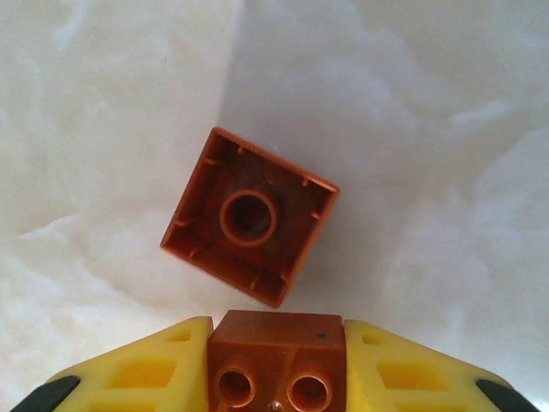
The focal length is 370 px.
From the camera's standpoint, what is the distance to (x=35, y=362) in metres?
0.122

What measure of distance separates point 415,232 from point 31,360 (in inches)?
5.14

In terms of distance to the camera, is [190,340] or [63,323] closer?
[190,340]

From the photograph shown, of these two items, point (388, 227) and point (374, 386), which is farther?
point (388, 227)

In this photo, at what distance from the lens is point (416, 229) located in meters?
0.102

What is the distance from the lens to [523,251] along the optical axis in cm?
9.9

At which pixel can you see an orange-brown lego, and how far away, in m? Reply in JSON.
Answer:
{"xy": [275, 353], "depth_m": 0.076}

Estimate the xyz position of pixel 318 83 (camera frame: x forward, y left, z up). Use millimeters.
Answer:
(101, -12, 34)

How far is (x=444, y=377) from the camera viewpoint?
0.065 metres

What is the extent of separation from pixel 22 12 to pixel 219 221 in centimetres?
8.9

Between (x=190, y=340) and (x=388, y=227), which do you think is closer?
(x=190, y=340)

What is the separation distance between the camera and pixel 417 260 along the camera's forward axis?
103 mm

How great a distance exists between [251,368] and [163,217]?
2.14 inches

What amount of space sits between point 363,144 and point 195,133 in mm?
48

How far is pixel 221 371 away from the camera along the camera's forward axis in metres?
0.074

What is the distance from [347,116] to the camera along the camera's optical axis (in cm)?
10.1

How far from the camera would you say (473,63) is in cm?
9.6

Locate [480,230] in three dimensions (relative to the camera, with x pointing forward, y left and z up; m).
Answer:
(0.100, -0.056, -0.007)
